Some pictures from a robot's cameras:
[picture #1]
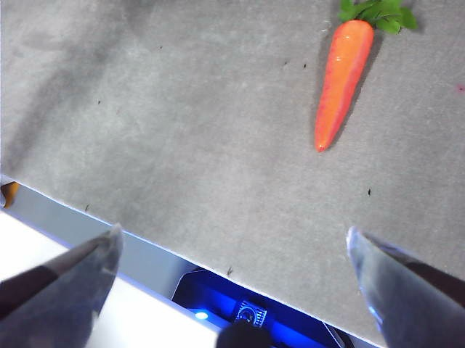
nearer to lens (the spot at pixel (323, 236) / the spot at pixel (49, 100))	The spot at pixel (323, 236)
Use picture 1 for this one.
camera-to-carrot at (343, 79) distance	33.4 centimetres
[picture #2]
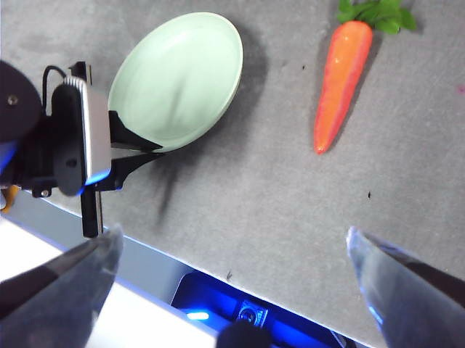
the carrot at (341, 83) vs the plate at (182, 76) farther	The plate
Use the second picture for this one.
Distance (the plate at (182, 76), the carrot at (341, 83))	21.1 centimetres
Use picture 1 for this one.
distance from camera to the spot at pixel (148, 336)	35.8 centimetres
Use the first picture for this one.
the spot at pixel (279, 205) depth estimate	34.8 centimetres
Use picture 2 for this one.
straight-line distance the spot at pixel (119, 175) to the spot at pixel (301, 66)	23.6 centimetres
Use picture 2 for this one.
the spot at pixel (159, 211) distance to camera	39.3 centimetres
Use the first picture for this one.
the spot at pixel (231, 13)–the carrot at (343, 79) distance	20.1 centimetres
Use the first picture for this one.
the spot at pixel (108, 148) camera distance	45.1 centimetres
